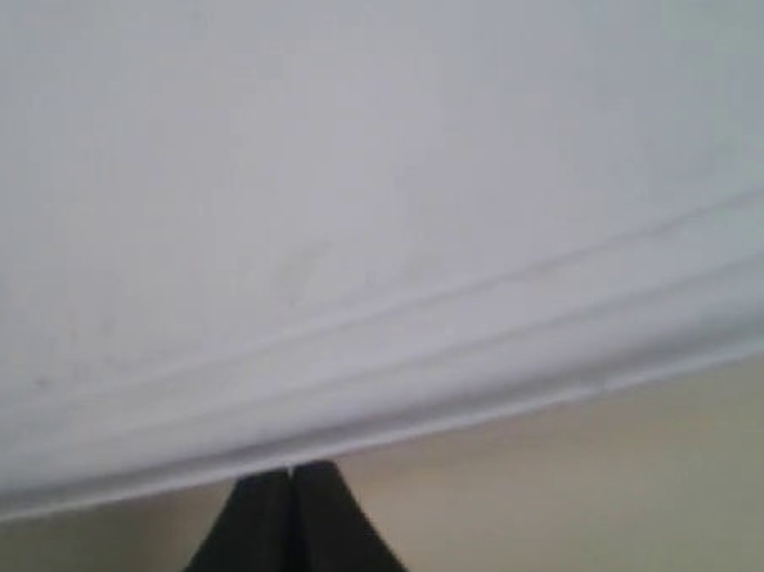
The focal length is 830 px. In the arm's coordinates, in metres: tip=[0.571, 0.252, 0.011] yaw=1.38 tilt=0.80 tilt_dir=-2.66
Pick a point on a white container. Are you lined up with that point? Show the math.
White container: at (209, 198)
Where the gripper would land if lowered vertically: (418, 522)
Offset right in the picture ≈ -0.038 m
Offset up in the picture ≈ 0.066 m
Picture right, in the arm's axes = (cos(yaw), sin(yaw)) = (cos(1.38), sin(1.38)) = (0.190, 0.982)
Picture up, in the arm's axes = (-sin(yaw), cos(yaw)) = (-0.982, 0.190)
Move = offset right × picture right + offset up × picture up = -0.038 × (0.190, 0.982) + 0.066 × (-0.982, 0.190) = (-0.072, -0.025) m
New position = tip + move = (0.571, 0.252) + (-0.072, -0.025) = (0.499, 0.227) m
Distance to move = √((-0.072)² + (-0.025)²) = 0.076 m
Lined up (within 0.02 m)? 0.076 ≥ 0.02, so no
